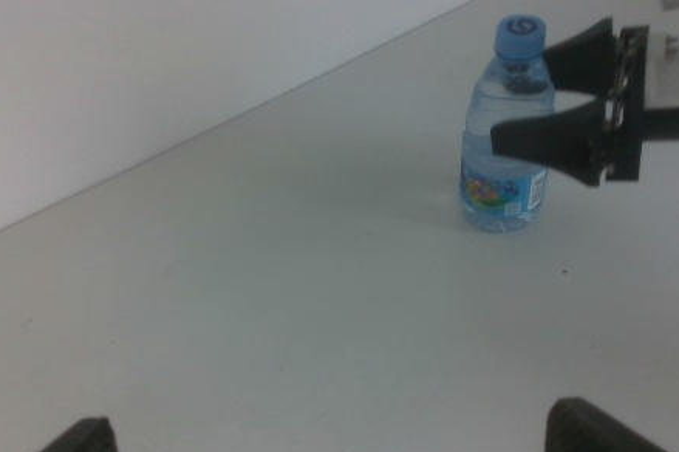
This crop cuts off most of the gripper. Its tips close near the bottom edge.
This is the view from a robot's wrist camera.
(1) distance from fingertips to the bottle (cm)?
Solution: 42.3 centimetres
